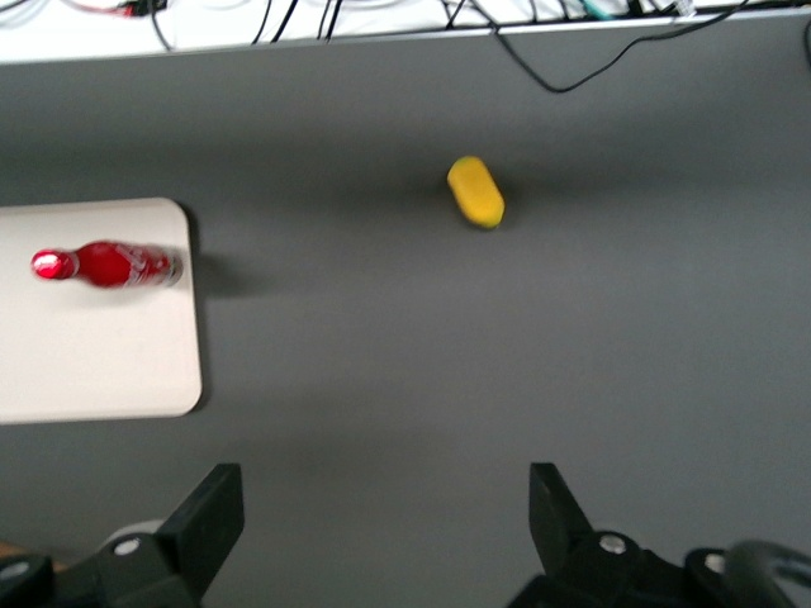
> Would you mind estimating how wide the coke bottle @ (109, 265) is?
About 1.9 inches, judging by the image.
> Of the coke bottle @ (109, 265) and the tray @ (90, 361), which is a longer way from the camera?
The tray, I'd say.
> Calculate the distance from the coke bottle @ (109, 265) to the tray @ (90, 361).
Looks like 8.0 inches.
